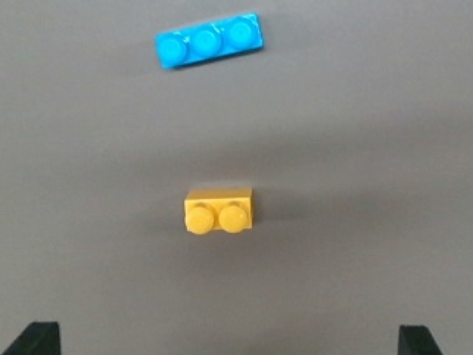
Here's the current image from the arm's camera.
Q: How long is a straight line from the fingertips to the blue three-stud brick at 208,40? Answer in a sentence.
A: The straight-line distance between the gripper tips and the blue three-stud brick at 208,40 is 37.0 cm.
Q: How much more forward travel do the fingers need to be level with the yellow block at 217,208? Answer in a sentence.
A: The remaining forward travel before the fingers are even with the yellow block at 217,208 is 37.5 cm.
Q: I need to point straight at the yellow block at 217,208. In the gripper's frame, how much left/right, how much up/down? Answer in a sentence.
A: In gripper coordinates, pointing the fingers straight at the yellow block at 217,208 calls for a shift of 3.9 cm to the left and 5.3 cm down.
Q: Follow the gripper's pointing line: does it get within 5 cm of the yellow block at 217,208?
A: No.
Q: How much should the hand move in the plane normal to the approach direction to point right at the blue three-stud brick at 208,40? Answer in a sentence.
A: In the gripper's own frame, pointing the fingers straight at the blue three-stud brick at 208,40 calls for a shift of 4.3 cm to the left and 10.3 cm up.
